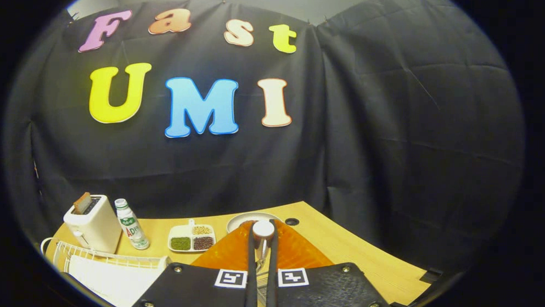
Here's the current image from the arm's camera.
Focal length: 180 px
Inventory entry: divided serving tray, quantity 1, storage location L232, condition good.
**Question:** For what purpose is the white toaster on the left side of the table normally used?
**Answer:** It is normally used for browning slices of bread with heat.

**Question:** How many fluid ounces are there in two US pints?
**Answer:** 32 US fluid ounces

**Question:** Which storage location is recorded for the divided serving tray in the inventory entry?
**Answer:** L232

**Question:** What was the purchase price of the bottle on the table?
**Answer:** The photo cannot show that.

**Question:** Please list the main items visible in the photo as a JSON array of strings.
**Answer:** ["black curtain", "colourful letters", "toaster", "bottle", "divided tray", "plate", "table", "gripper"]

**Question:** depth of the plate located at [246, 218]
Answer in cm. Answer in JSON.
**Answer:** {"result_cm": 58.7}

